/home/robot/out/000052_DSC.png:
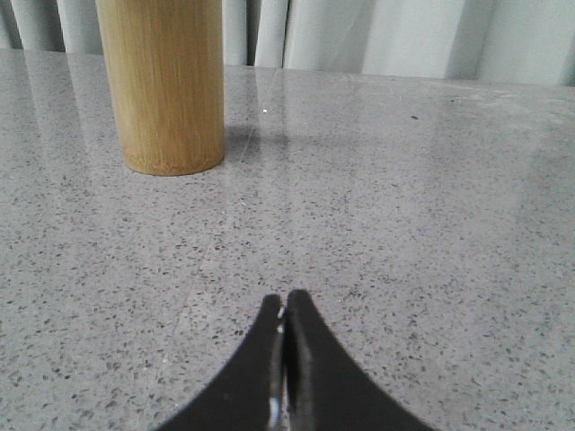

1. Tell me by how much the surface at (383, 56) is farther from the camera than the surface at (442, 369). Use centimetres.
Estimated 47.5 centimeters.
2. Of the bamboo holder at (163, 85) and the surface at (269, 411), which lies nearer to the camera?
The surface at (269, 411), I think.
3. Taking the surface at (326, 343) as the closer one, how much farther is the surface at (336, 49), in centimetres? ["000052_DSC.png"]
About 56.8 centimeters further away.
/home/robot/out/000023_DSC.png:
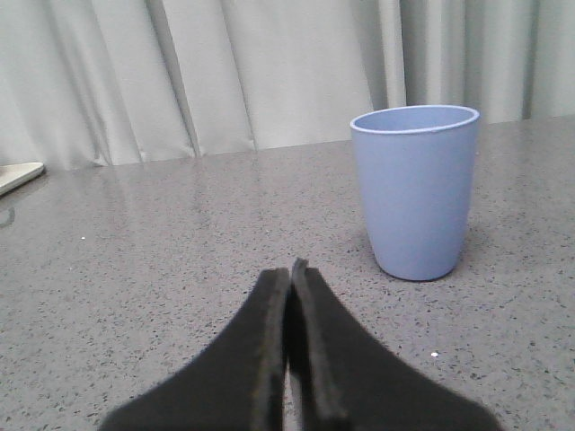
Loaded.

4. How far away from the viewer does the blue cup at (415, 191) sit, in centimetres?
26.1 centimeters or so.
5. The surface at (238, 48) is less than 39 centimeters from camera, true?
nope
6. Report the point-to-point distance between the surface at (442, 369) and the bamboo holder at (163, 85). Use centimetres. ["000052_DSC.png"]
23.2 centimeters or so.
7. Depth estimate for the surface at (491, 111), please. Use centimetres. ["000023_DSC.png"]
Roughly 66.9 centimeters.
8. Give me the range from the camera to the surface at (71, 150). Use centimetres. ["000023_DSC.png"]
Roughly 68.3 centimeters from the viewpoint.
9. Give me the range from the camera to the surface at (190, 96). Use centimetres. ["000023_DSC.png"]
It's 64.1 centimeters away.
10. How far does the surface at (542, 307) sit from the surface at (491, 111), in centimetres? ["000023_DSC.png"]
It comes to 48.3 centimeters.
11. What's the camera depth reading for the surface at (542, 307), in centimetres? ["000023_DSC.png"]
It's 25.6 centimeters away.
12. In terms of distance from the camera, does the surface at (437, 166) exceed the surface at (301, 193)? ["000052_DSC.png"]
yep
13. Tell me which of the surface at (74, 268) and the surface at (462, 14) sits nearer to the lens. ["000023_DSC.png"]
The surface at (74, 268), it seems.
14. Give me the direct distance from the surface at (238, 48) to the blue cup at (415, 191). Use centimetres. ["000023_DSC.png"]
44.9 centimeters
